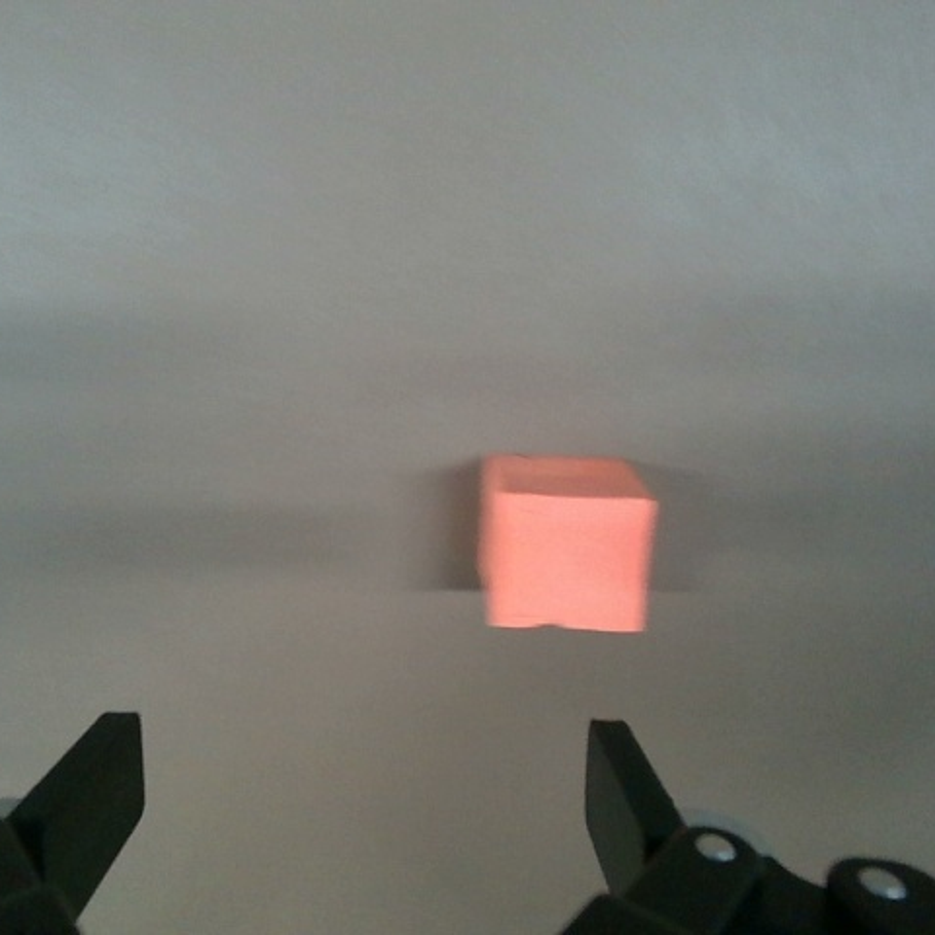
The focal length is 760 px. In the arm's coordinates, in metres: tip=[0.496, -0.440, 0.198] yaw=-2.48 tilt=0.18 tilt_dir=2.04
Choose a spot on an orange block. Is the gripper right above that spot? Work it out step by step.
Orange block: at (565, 521)
Where the gripper would land: (405, 495)
Gap right in the picture ~ 0.067 m
Gap up in the picture ~ 0.006 m (as if seen from straight overhead; perspective puts the point's pixel below the landing spot)
Picture right, in the arm's axes = (cos(yaw), sin(yaw)) = (cos(-2.48), sin(-2.48)) = (-0.789, -0.614)
Picture up, in the arm's axes = (-sin(yaw), cos(yaw)) = (0.614, -0.789)
Move = gap right * picture right + gap up * picture up = 0.067 * (-0.789, -0.614) + 0.006 * (0.614, -0.789) = (-0.049, -0.046) m
Target = tip + move = (0.496, -0.440) + (-0.049, -0.046) = (0.447, -0.486) m
Distance to move = sqrt((-0.049)**2 + (-0.046)**2) = 0.067 m
Lined up (within 0.02 m)? 0.067 >= 0.02, so no
